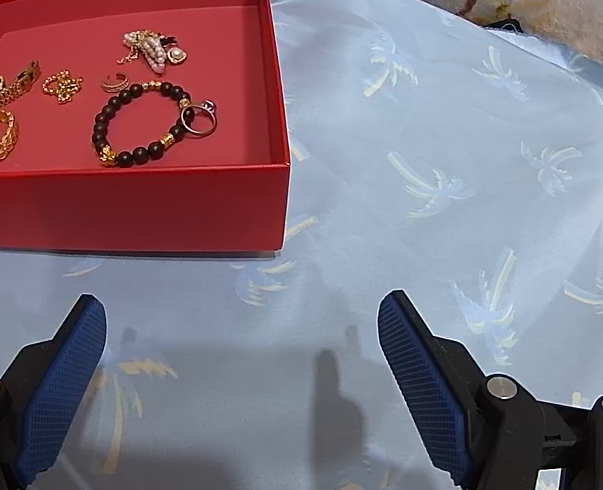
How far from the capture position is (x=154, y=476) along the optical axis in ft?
0.398

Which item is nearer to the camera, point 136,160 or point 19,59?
point 136,160

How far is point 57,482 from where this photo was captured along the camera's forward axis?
112 mm

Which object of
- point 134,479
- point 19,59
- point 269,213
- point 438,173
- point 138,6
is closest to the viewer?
point 134,479

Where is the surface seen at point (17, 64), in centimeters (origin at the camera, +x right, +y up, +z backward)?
(-21.1, 13.2, -25.3)

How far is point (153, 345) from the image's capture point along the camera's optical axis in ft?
0.502

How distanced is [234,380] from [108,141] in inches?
5.65

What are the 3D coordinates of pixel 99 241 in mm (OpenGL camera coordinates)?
(-82, 0, -164)

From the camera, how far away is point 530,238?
0.202 metres

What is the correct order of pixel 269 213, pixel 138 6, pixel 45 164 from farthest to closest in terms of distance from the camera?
1. pixel 138 6
2. pixel 45 164
3. pixel 269 213

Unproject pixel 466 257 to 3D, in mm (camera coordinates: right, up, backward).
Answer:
(77, -7, -193)

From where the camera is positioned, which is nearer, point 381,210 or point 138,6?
point 381,210

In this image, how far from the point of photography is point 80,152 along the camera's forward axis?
205mm

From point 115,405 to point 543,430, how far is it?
0.130m

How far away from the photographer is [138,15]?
0.296 meters

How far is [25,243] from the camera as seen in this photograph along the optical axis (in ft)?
0.528

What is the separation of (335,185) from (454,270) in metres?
0.073

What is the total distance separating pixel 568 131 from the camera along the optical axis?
0.245 m

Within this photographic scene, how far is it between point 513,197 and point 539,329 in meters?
0.075

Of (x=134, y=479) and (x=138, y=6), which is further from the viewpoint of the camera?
(x=138, y=6)

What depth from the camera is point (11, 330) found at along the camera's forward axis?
14.4 cm

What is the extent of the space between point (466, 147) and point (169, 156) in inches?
6.59

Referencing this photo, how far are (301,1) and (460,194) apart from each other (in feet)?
0.648
